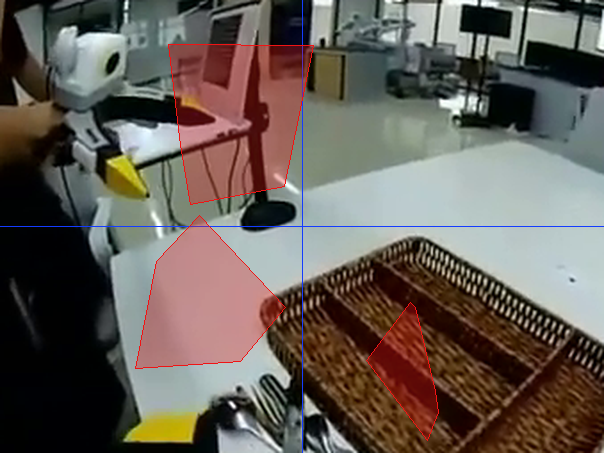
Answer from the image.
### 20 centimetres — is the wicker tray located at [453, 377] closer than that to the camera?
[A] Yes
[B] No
B

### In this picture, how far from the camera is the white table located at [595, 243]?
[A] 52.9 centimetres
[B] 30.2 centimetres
A

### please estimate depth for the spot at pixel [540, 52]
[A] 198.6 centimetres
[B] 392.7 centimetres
B

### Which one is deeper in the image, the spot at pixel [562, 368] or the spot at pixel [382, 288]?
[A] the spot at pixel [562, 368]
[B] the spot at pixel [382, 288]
B

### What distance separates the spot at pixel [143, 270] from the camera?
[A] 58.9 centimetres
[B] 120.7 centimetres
A

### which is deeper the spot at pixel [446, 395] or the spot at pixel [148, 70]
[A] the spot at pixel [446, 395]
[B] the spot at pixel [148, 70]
B

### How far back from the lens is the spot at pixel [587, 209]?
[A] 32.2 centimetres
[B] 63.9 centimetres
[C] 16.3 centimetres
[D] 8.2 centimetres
B

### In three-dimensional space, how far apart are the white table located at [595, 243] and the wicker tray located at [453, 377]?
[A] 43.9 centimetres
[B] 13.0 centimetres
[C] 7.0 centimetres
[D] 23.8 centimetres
A

